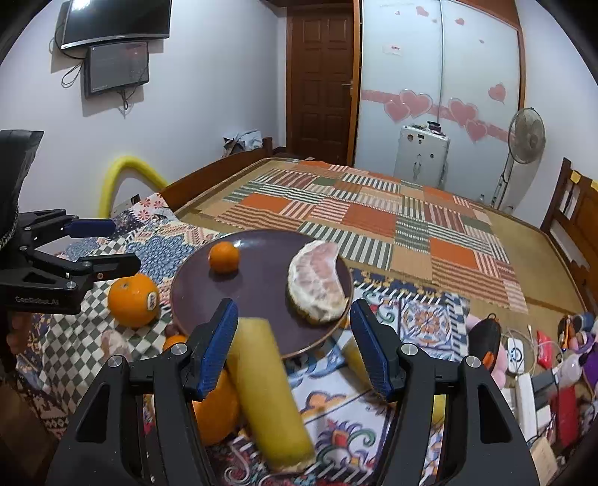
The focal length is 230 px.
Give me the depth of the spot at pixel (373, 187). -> Somewhere near 100.3 centimetres.
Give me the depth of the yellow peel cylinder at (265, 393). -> Somewhere near 12.1 centimetres.
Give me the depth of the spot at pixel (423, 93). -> Somewhere near 134.2 centimetres.
